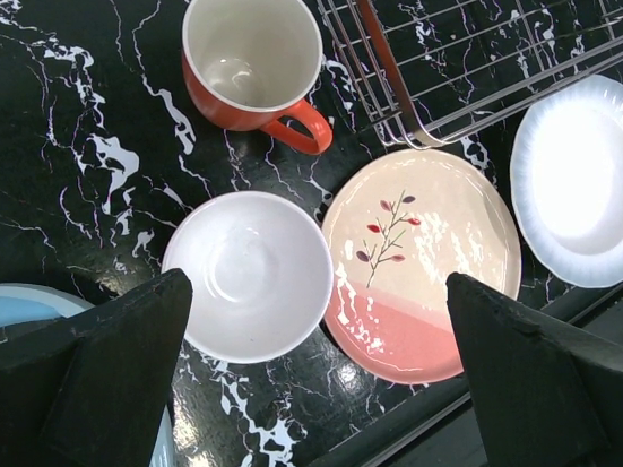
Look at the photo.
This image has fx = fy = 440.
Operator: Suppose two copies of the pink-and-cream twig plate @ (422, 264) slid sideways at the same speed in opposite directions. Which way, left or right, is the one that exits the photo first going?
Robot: right
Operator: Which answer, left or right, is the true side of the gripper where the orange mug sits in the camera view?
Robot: left
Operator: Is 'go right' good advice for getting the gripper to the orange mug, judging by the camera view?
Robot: no
